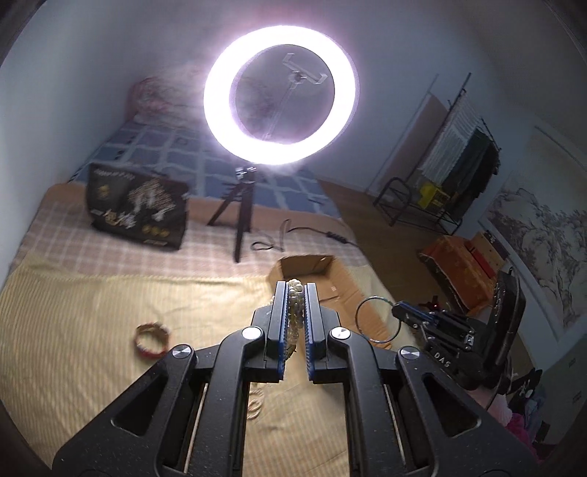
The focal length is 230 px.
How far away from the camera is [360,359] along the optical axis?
0.209 feet

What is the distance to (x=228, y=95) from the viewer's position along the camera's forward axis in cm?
29.3

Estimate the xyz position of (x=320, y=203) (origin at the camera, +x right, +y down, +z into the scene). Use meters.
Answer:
(0.107, -0.117, 0.916)

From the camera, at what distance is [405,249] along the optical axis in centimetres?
172.6

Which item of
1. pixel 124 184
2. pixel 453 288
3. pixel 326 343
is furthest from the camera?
pixel 453 288

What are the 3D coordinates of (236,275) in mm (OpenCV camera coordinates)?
(-121, 89, 455)

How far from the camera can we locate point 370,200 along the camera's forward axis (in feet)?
7.308

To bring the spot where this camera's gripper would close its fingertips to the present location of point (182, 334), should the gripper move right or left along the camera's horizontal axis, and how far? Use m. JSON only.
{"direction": "left", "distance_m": 0.181}

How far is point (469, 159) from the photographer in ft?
5.654

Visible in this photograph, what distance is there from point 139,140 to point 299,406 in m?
1.025

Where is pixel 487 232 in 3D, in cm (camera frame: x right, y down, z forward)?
(173.9, 0.3, 148.9)

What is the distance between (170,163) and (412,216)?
2.609 meters

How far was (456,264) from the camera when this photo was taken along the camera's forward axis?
1.401m

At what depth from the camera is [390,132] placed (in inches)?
74.05

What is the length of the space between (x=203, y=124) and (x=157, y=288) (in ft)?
3.003

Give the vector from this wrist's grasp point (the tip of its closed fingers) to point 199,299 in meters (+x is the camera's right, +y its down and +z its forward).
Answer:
(-0.171, 0.088, 0.240)

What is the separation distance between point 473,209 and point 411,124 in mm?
1801

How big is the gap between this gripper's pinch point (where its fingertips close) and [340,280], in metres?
0.412

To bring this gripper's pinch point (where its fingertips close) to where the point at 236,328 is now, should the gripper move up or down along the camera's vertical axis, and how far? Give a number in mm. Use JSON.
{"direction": "down", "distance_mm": 134}

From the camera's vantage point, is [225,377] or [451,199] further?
[451,199]

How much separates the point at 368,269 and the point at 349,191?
1636mm

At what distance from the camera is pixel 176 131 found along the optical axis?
90.5 centimetres

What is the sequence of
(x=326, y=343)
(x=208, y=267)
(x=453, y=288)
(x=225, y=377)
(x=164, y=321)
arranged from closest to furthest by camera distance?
(x=225, y=377), (x=326, y=343), (x=164, y=321), (x=208, y=267), (x=453, y=288)

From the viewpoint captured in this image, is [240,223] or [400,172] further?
[400,172]

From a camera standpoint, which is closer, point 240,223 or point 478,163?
point 240,223

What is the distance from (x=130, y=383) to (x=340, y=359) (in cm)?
33.1

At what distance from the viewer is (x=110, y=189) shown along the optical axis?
12.84 inches
